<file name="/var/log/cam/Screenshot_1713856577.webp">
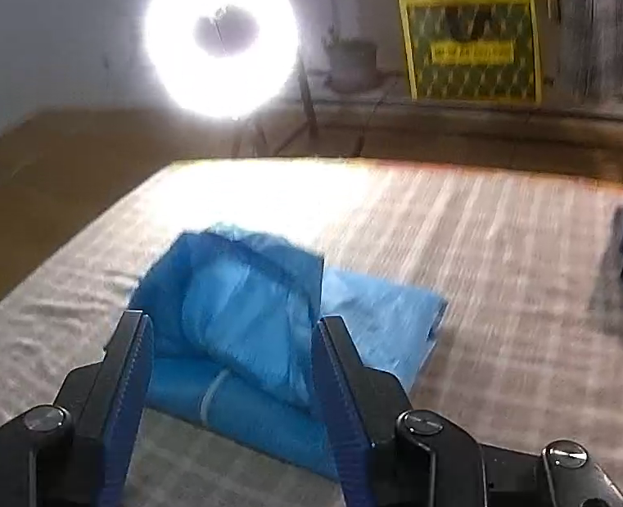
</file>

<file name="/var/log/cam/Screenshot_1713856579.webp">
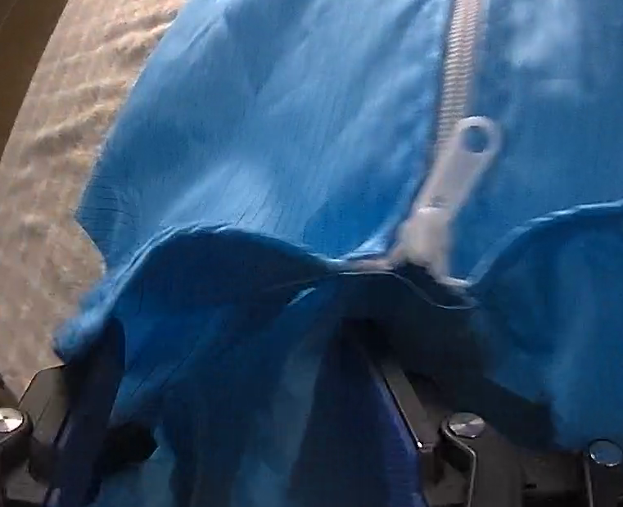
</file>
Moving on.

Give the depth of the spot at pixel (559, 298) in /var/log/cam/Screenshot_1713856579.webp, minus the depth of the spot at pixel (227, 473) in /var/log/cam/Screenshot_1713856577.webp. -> -32.3 cm
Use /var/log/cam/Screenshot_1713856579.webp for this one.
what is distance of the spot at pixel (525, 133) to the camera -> approximately 10.8 cm
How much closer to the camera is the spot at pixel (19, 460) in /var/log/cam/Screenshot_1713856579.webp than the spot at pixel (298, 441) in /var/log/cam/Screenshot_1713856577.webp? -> 34.6 cm
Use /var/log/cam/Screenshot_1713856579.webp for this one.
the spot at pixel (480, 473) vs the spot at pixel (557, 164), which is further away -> the spot at pixel (557, 164)
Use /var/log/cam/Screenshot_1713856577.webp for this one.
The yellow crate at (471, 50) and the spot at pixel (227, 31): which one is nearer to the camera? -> the spot at pixel (227, 31)
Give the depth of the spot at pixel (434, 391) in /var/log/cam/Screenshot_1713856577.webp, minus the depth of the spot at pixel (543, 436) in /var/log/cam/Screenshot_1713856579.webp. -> 36.7 cm
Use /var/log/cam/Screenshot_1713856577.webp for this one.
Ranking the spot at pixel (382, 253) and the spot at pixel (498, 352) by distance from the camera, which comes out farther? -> the spot at pixel (382, 253)
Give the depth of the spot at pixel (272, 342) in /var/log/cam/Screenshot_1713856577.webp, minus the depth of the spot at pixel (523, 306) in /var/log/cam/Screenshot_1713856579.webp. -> 32.9 cm
